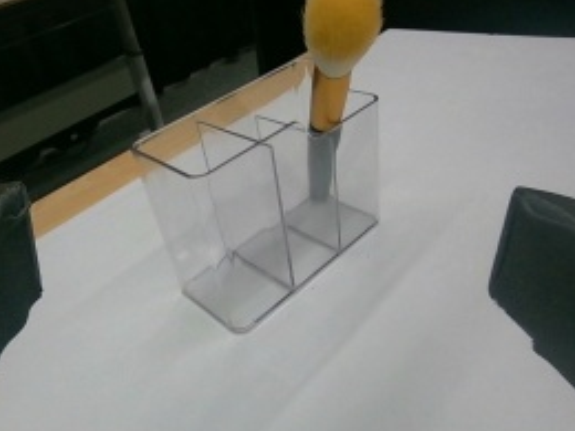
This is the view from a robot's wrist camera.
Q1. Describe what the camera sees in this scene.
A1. A clear plastic container with dividers stands on a white surface, with a yellow-tipped brush upright in one of its compartments. Dark gripper fingers show at the left and right edges. A strip of light wood and a dark background are visible behind the container.

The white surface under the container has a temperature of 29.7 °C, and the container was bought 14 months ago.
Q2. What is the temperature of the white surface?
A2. The white surface is at 29.7 °C.

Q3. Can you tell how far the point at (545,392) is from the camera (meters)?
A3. Roughly 0.214 m.

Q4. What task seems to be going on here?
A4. Putting a brush in, or taking it out of, an organizer

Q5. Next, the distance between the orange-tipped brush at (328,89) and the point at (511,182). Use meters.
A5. 0.176 m or so.

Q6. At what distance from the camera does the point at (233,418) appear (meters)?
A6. Maybe 0.215 m.

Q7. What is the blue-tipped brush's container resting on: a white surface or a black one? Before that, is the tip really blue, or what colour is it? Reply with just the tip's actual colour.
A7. Yellow

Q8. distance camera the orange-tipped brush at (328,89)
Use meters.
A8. The orange-tipped brush at (328,89) sits about 0.226 m away.

